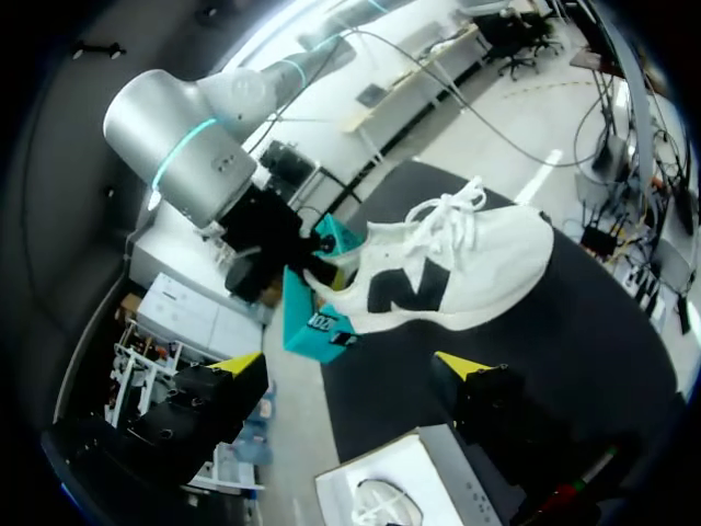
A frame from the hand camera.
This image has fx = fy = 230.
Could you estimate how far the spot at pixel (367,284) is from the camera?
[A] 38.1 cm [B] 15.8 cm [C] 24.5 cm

[C] 24.5 cm

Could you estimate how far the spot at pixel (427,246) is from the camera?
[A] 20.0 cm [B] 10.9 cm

[A] 20.0 cm

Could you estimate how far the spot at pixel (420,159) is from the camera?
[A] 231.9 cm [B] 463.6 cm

[A] 231.9 cm

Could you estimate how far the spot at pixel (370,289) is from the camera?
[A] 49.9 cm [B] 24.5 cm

[B] 24.5 cm

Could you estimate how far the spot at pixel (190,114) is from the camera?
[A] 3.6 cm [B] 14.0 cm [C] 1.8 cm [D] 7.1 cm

[B] 14.0 cm

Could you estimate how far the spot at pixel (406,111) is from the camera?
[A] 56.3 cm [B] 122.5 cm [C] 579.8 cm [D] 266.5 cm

[D] 266.5 cm

